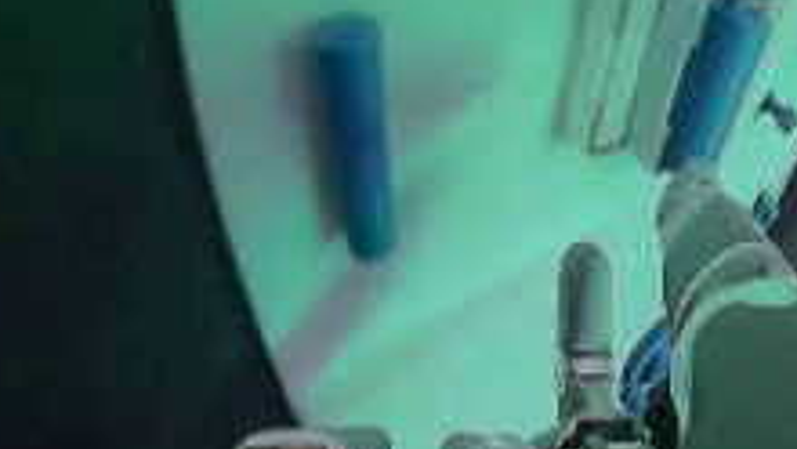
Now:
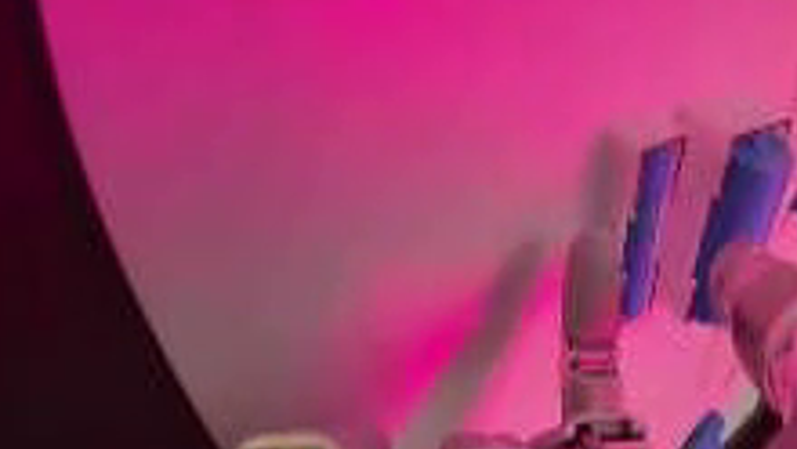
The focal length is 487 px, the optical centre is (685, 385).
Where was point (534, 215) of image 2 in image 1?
[529, 14]
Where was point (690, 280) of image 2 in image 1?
[664, 128]
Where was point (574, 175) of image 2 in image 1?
out of view
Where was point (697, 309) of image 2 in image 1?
[668, 159]
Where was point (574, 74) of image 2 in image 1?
out of view
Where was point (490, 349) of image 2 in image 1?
[470, 141]
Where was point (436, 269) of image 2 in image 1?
[435, 34]
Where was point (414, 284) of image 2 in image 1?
[414, 41]
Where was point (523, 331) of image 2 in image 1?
[502, 134]
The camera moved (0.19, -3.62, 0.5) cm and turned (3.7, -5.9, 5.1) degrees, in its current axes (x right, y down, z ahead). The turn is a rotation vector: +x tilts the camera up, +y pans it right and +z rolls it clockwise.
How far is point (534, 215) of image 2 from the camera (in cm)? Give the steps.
Match in image 1: (529, 14)
Lens distortion: too large to triangulate
Depth by eye ≈ 12.3 cm
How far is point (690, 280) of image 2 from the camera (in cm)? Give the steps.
Match in image 1: (664, 128)
Lens distortion: too large to triangulate
Depth by eye ≈ 18.0 cm
